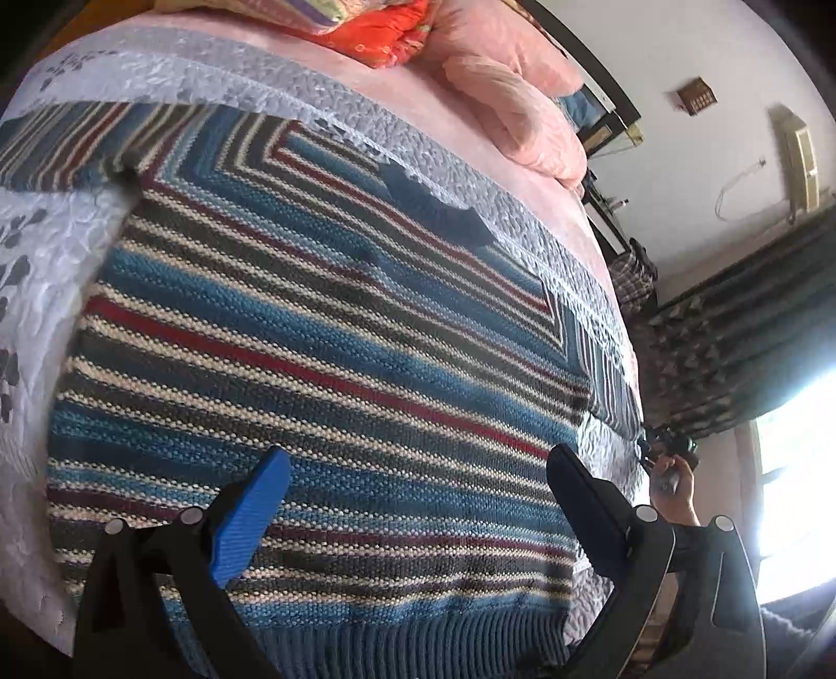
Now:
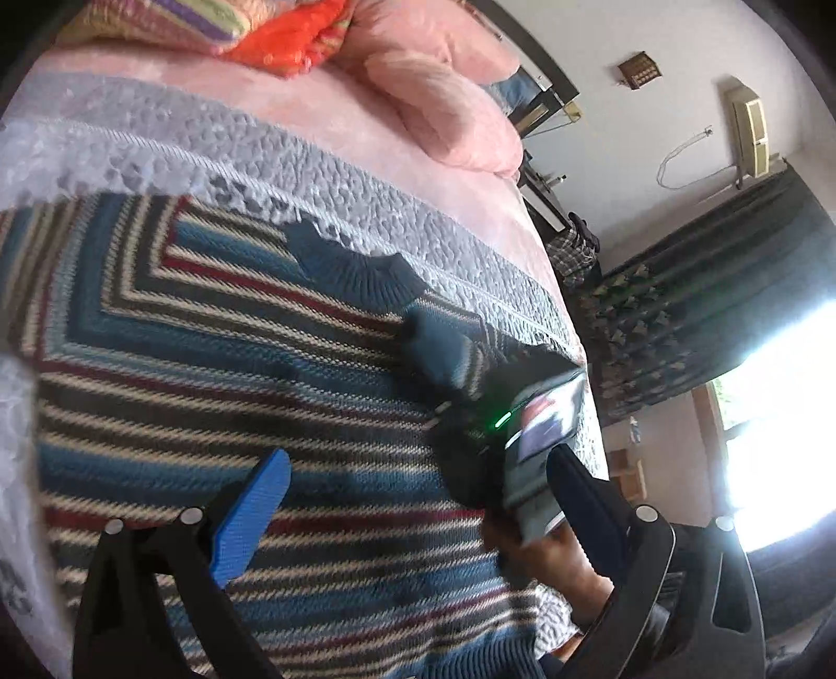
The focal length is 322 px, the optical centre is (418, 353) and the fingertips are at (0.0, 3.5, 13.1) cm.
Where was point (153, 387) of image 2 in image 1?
[245, 231]
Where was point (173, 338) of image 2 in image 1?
[273, 205]
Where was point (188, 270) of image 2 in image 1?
[294, 166]
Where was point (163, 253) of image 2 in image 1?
[274, 150]
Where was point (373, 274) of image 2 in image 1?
[449, 215]
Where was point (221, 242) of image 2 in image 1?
[324, 157]
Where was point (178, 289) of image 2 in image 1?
[283, 175]
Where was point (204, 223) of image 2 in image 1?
[310, 141]
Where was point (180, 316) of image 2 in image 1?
[282, 192]
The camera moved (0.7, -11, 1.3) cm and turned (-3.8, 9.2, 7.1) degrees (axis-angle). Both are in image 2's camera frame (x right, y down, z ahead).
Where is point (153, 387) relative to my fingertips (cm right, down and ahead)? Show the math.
Match in image 1: (245, 231)
Lens distortion: too large to triangulate
Estimated depth: about 16.2 cm
Right of the camera: about -17.9 cm
Down from the camera: about 2.3 cm
Offset = (right, down, depth) - fingertips = (-17.9, 2.3, 16.2) - (0.0, 3.5, 13.1) = (-17.9, -1.2, 3.1) cm
Between the fingers? no
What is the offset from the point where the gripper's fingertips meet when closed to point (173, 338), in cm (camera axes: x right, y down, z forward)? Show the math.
Match in image 1: (273, 205)
Lens distortion: too large to triangulate
Estimated depth: about 18.3 cm
Right of the camera: about -17.7 cm
Down from the camera: about -1.1 cm
Offset = (right, down, depth) - fingertips = (-17.7, -1.1, 18.3) - (0.0, 3.5, 13.1) = (-17.7, -4.6, 5.2) cm
Between the fingers? no
